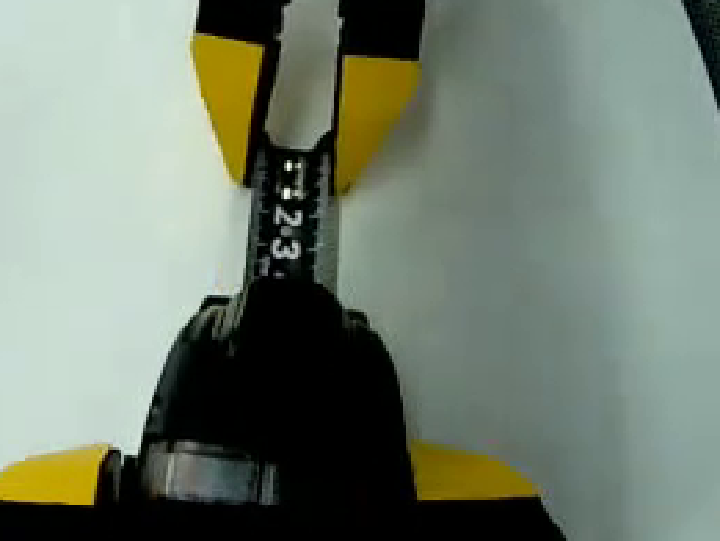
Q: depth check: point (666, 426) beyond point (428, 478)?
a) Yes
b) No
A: a) Yes
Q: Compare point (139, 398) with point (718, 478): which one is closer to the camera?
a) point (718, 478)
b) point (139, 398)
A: b) point (139, 398)
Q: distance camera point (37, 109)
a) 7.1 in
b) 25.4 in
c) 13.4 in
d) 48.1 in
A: a) 7.1 in
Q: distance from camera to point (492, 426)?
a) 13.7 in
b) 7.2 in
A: b) 7.2 in
